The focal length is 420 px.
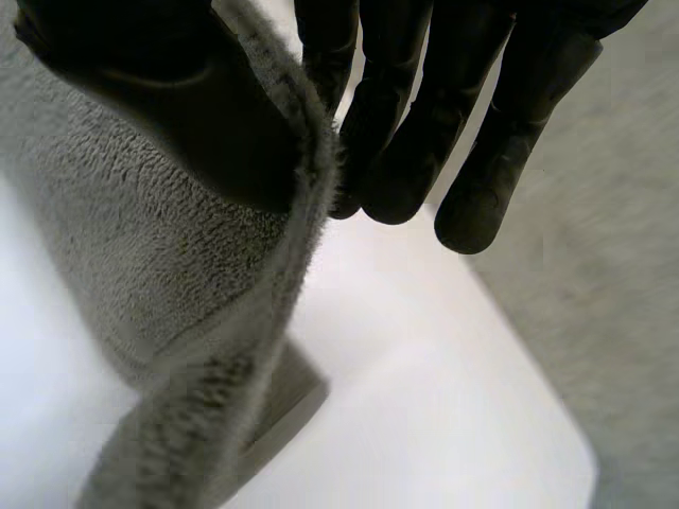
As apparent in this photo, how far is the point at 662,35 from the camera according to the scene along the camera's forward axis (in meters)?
0.52

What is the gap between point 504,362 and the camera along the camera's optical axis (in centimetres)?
63.0

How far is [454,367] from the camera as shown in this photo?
55.5cm

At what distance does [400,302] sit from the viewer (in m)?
0.56

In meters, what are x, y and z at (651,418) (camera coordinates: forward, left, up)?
(0.586, -0.447, -0.237)

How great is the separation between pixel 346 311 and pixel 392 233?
0.621ft

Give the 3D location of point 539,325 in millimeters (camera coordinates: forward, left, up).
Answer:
(668, -327, -119)

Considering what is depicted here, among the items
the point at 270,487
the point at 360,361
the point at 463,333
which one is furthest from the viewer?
the point at 463,333

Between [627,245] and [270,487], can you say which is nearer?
[270,487]

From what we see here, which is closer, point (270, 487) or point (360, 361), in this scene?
point (270, 487)

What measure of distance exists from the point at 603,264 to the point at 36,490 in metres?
0.67

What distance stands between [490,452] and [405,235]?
0.32m

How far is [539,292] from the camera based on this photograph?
66.0 centimetres

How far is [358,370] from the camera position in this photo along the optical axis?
0.46 meters

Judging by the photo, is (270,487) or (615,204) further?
(615,204)

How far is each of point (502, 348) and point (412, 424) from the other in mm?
263

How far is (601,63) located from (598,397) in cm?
48.3

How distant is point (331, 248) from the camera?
1.785 feet

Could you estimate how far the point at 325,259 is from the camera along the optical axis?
0.53m

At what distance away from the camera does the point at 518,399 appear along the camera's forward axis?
0.60 metres

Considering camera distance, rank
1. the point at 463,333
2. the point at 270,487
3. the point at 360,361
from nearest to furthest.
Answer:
the point at 270,487
the point at 360,361
the point at 463,333

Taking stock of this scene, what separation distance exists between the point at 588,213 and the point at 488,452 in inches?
14.21

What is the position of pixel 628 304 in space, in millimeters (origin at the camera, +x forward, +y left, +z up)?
(582, -412, -76)
